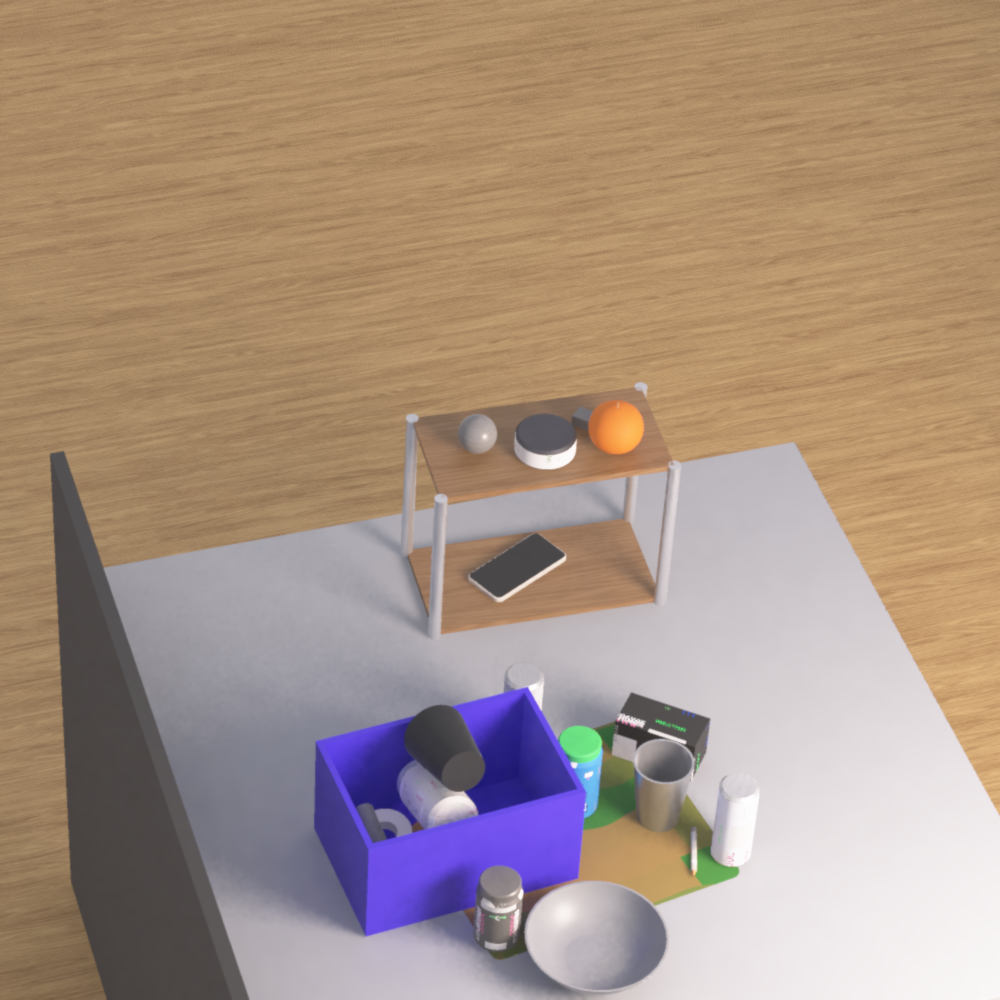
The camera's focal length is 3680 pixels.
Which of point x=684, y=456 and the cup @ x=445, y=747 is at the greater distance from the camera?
Looks like point x=684, y=456.
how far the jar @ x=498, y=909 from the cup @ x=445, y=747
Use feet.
They're about 0.7 feet apart.
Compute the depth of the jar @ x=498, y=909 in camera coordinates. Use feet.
Close to 15.5 feet.
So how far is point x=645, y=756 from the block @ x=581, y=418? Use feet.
That's roughly 1.7 feet.
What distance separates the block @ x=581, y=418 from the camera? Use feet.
Depth: 16.8 feet.
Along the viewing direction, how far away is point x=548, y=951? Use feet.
Estimated at 15.7 feet.
